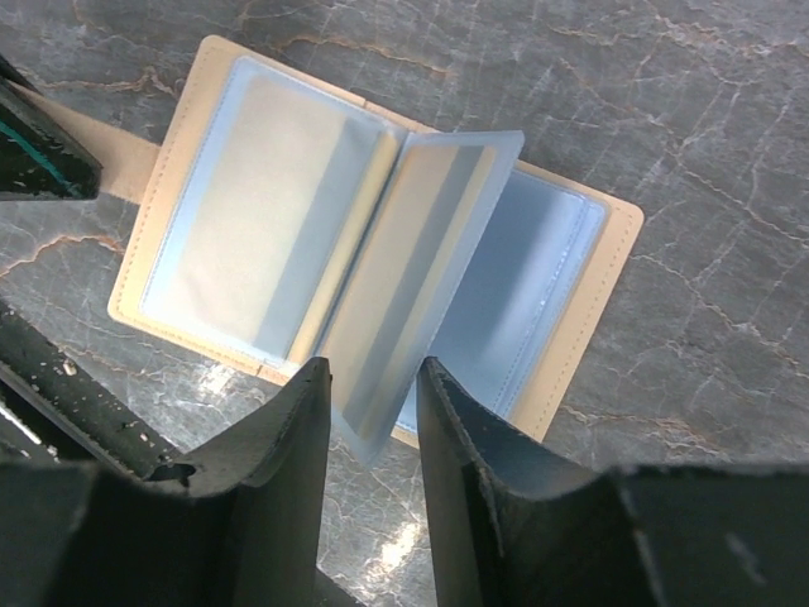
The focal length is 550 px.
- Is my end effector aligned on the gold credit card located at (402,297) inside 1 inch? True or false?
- True
